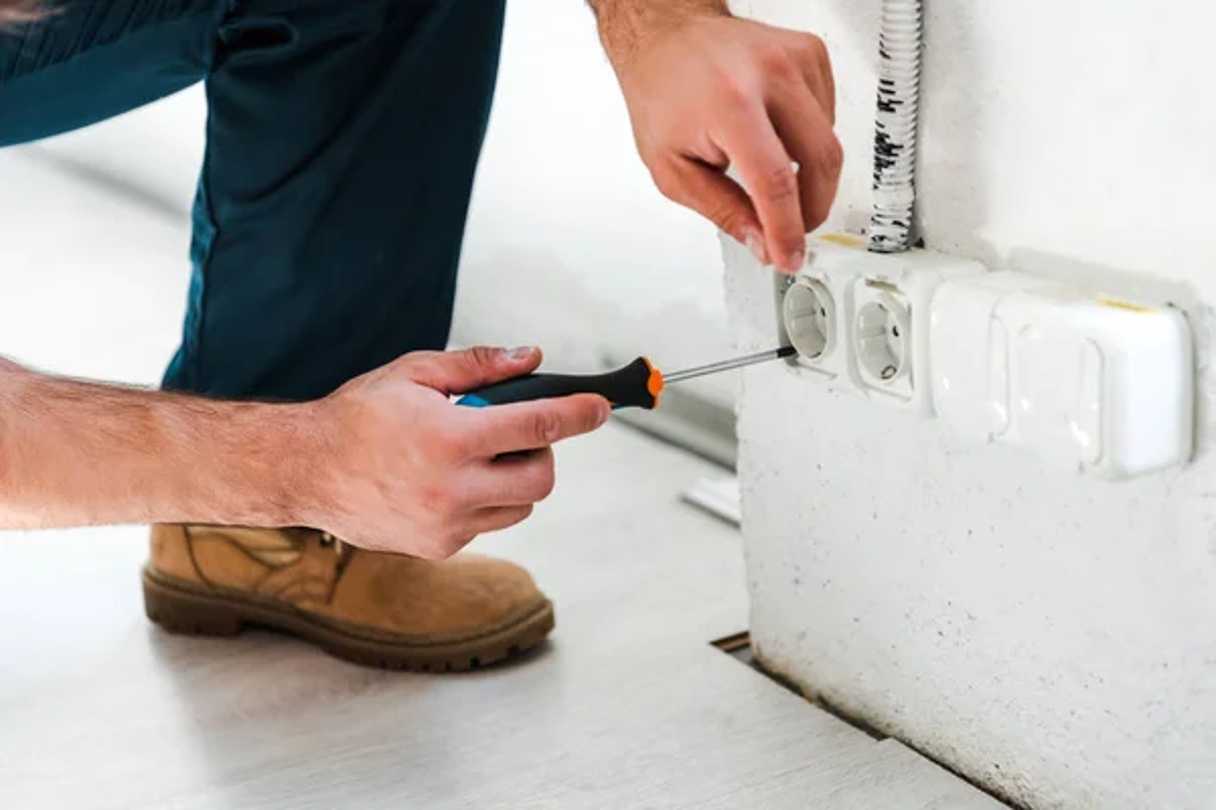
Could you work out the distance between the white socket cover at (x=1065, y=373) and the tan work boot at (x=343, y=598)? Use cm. 61.0 cm
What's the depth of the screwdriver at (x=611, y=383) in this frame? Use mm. 1202 mm
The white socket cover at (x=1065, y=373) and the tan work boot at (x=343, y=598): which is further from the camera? the tan work boot
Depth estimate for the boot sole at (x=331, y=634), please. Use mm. 1543 mm
